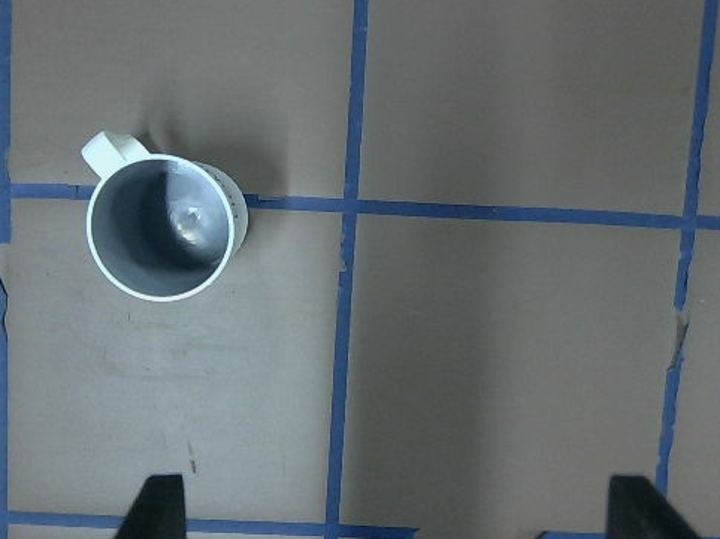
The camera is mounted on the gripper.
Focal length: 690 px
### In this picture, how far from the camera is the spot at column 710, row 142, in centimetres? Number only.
49.3

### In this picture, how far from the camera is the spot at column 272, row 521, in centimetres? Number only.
51.6

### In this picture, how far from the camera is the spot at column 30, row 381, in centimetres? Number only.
49.4

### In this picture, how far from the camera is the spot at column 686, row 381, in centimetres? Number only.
51.6

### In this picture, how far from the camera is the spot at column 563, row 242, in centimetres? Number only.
49.8

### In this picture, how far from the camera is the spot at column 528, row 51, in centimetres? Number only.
47.9

